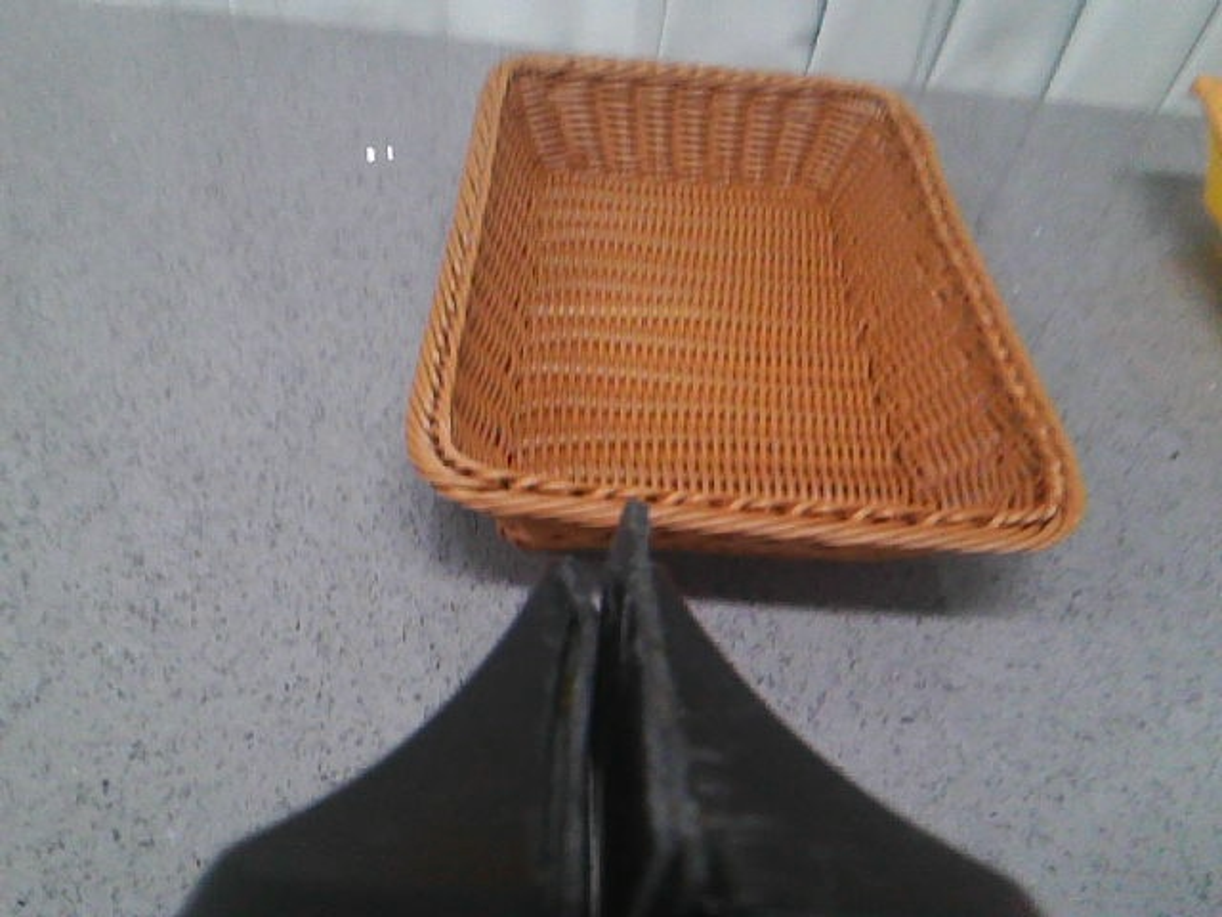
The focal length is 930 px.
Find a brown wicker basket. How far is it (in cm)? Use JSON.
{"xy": [718, 310], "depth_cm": 47.3}
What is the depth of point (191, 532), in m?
0.364
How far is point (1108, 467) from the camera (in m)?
0.439
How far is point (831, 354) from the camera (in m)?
0.456
